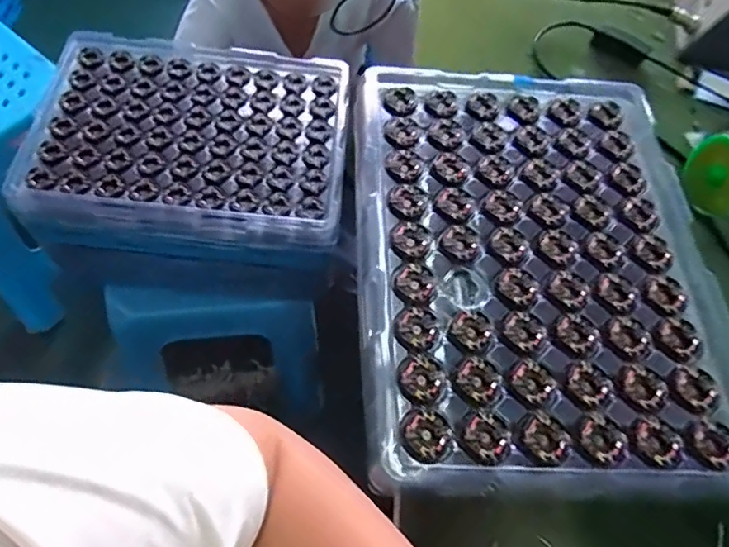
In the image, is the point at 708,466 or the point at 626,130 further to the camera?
the point at 626,130

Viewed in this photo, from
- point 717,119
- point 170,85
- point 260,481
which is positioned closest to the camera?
point 260,481

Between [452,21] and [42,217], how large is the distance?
569 millimetres

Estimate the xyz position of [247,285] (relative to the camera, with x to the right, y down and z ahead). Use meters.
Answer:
(-0.165, 0.016, 0.729)

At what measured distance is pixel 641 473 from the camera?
36.7 centimetres

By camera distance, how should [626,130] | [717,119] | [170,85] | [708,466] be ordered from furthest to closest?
[170,85] → [717,119] → [626,130] → [708,466]

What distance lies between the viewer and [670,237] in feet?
1.540

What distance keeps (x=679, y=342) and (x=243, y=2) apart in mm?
811

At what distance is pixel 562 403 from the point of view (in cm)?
38.6

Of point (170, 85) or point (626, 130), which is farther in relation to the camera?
point (170, 85)

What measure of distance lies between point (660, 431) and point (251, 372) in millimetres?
723

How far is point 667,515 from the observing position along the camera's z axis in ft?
1.221

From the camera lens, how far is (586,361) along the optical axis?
1.323 feet

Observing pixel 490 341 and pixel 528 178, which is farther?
pixel 528 178

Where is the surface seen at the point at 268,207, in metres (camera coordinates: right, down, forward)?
(-0.110, -0.075, 0.599)

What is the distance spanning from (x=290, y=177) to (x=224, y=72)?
0.187 m

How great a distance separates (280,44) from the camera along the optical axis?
91.9 centimetres

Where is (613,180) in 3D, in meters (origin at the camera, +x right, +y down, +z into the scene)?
(0.216, -0.082, 0.494)

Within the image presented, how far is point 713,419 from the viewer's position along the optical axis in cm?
39.7

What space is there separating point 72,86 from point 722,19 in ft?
2.419

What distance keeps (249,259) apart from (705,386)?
1.532ft

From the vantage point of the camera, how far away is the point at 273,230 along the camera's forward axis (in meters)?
0.602

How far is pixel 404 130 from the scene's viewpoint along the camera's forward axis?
0.490 metres
